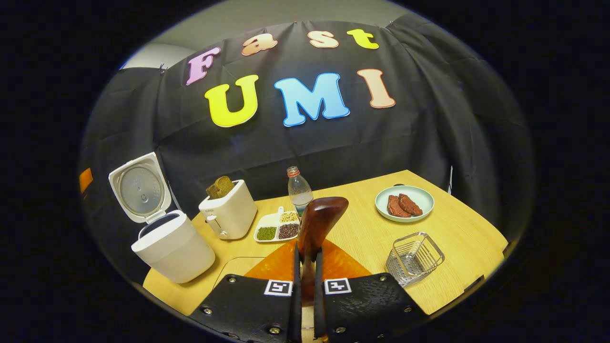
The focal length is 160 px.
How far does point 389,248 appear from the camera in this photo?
29.8 cm

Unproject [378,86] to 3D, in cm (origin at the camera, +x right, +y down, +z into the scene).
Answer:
(40.5, -55.5, 66.0)

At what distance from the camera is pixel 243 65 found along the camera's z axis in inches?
24.29

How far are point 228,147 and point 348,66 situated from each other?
2.780 feet

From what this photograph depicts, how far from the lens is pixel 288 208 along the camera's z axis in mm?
610

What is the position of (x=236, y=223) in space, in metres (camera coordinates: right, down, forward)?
(-0.229, 0.182, 0.445)

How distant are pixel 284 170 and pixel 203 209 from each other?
47.9 centimetres

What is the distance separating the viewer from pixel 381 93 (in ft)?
2.20

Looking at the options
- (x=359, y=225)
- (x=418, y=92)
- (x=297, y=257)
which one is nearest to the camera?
(x=297, y=257)

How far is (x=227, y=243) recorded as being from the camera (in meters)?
0.45

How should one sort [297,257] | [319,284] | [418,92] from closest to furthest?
[319,284], [297,257], [418,92]

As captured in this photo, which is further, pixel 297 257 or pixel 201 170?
pixel 201 170

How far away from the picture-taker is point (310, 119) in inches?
28.83

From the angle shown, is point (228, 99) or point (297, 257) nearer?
point (297, 257)

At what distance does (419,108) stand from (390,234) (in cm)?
83.1

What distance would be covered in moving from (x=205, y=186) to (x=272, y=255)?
916 mm

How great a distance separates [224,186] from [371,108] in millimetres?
808

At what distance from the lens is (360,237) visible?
1.215ft

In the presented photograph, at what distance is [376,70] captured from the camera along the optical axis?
62.8 cm

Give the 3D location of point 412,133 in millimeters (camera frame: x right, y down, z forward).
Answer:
(621, -270, 712)

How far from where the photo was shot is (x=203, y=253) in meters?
0.29

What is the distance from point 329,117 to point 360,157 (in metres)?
0.28

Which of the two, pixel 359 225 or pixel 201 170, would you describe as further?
pixel 201 170
